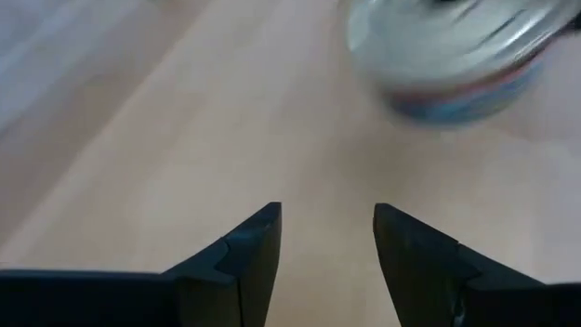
Estimate the camera's range to pixel (182, 33).
1: 79.8 inches
2: 38.7 inches
3: 18.8 inches
4: 9.1 inches
Answer: 4: 9.1 inches
What's the camera's distance to pixel (527, 237)?
1: 27.5 inches
2: 7.3 inches
3: 14.2 inches
4: 3.8 inches
Answer: 2: 7.3 inches
Distance between pixel (182, 33) and pixel (373, 195) please
1: 21.0 inches
2: 7.3 inches
3: 12.4 inches
Answer: 2: 7.3 inches
Compute the depth of pixel (369, 294) in camera coordinates.
1: 3.4 inches
2: 12.1 inches
3: 6.4 inches
Answer: 3: 6.4 inches
Please tell me the depth of pixel (46, 132) as seen from the camera.
1: 10.4 inches
2: 7.3 inches
Answer: 2: 7.3 inches
From the camera's point of view, is pixel (75, 169) more than 10 inches away?
1: Yes
2: No
Answer: 2: No
